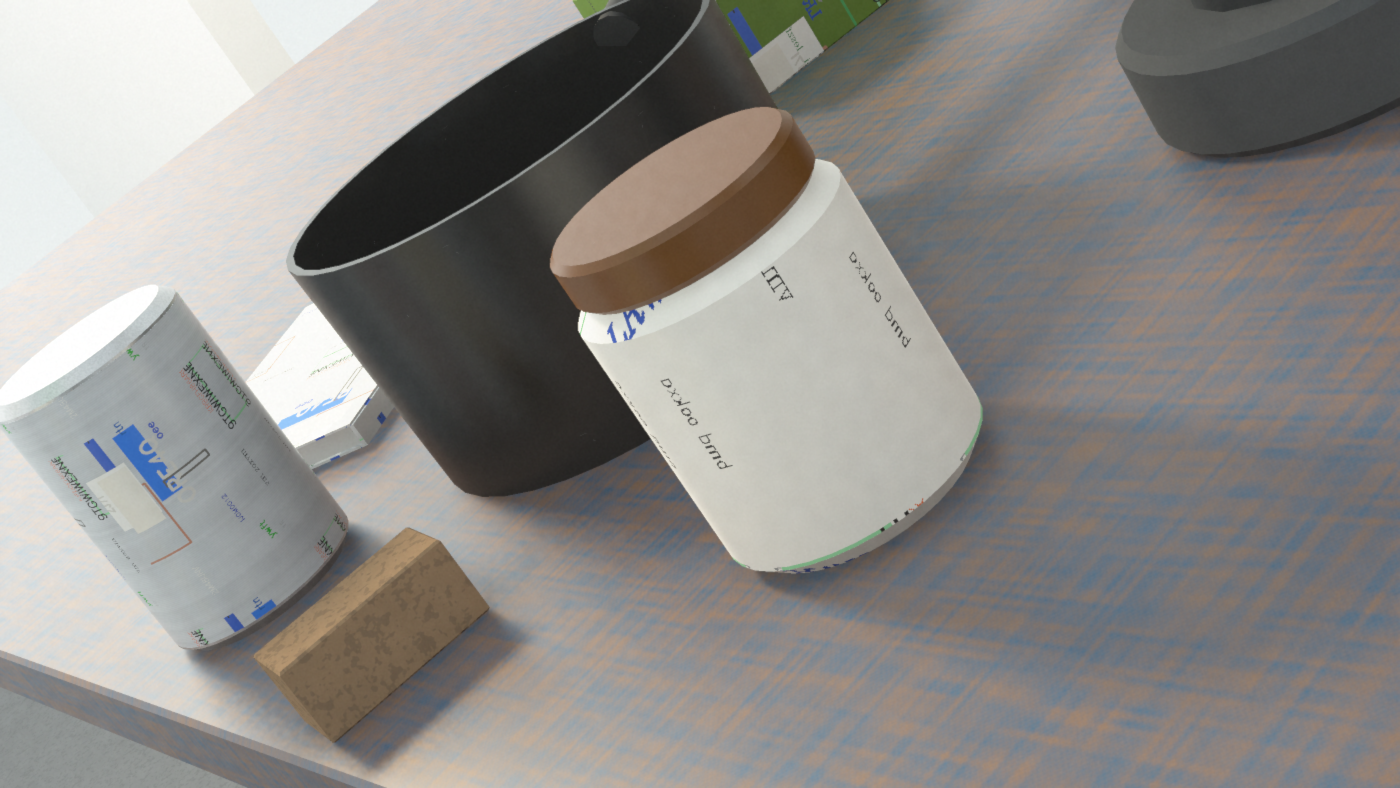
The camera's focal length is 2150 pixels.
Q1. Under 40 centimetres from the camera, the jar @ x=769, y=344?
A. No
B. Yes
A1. A.

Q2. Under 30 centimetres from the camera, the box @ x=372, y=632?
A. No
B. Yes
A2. A.

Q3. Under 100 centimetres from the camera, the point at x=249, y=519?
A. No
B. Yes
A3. B.

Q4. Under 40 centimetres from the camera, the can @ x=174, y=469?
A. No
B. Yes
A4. A.

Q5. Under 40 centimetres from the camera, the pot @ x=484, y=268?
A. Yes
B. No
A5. B.

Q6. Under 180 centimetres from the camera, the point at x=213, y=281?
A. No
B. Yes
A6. B.

